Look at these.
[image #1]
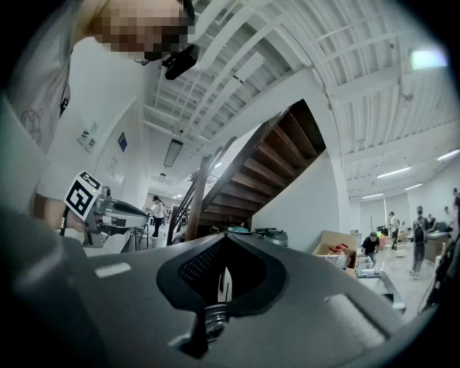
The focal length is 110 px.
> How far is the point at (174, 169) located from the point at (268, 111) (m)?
approx. 3.28 metres
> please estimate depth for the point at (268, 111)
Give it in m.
approx. 1.02 metres
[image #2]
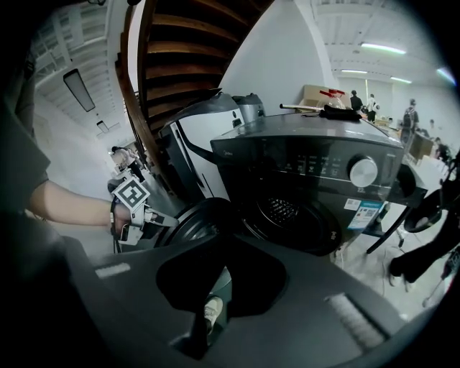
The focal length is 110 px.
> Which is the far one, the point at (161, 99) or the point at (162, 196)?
the point at (162, 196)
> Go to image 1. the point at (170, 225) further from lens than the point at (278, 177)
yes
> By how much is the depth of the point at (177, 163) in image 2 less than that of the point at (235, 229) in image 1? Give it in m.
0.42 metres
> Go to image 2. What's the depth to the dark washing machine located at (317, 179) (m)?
approx. 0.22 metres
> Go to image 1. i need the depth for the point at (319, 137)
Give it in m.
approx. 1.34 metres
